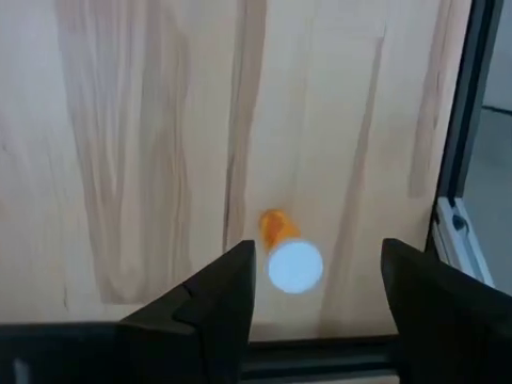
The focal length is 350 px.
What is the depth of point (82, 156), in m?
0.190
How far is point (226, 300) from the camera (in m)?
0.071
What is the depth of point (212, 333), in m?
0.064
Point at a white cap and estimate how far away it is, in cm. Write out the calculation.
Location: (294, 266)
Edges: (268, 266), (322, 266)
Span in the image = 322 - 268 = 54 px
True span: about 2.7 cm
Depth = focal length * true span / span in the image = 350 * 2.7 / 54 = 17.5 cm
